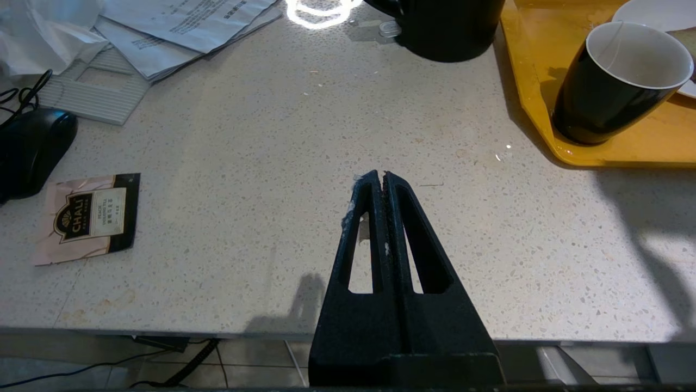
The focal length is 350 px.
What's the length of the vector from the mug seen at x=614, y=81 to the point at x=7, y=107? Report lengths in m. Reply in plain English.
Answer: The distance is about 0.644 metres.
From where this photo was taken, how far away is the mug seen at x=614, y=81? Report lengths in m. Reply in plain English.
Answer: The mug seen at x=614, y=81 sits about 0.308 metres away.
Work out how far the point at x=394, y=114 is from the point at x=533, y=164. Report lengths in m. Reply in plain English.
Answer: About 0.162 metres, straight-line.
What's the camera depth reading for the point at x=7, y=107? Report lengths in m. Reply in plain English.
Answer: That's 0.415 metres.
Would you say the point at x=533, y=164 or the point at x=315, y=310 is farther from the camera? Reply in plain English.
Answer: The point at x=533, y=164.
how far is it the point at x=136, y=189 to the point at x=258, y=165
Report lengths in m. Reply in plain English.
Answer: My estimate is 0.127 metres.
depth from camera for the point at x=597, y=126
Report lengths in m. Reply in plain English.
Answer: It's roughly 0.355 metres from the lens.
